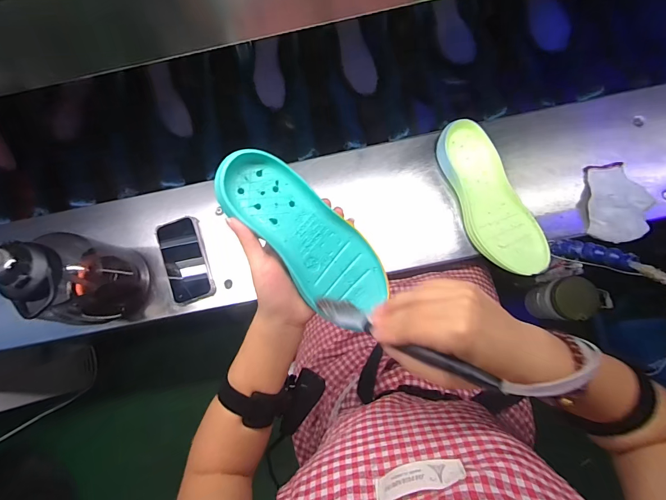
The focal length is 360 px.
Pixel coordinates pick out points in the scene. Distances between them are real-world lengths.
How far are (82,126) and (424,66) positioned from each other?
694mm

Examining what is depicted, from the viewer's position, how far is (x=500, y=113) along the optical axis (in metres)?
0.70

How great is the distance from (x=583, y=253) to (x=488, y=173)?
7.49 inches

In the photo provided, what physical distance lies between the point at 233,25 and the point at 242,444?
28.29 inches

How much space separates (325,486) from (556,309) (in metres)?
0.53

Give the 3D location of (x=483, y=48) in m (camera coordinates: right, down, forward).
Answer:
(0.300, -0.402, 0.708)

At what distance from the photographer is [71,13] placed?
0.55m

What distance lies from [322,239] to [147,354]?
4.189 feet

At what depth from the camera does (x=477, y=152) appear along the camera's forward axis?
61.5cm

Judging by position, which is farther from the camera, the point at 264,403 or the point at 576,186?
the point at 576,186

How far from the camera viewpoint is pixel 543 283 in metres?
0.67

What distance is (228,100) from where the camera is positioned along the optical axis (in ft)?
2.50

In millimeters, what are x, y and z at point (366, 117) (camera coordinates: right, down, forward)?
(71, -276, 745)

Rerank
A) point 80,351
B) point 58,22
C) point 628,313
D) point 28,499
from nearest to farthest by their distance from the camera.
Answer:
point 58,22, point 628,313, point 80,351, point 28,499

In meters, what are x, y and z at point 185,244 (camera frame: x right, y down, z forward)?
(-0.281, -0.012, 0.693)

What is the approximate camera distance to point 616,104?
25.11 inches

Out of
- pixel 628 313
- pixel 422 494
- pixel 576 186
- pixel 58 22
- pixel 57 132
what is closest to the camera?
pixel 422 494

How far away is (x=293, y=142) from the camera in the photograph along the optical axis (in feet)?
2.53

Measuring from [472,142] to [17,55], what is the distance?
0.70 meters

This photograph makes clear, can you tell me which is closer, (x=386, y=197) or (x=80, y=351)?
(x=386, y=197)

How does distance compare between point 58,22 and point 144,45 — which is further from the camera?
point 144,45

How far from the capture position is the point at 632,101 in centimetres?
63.2

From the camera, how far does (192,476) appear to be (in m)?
0.35
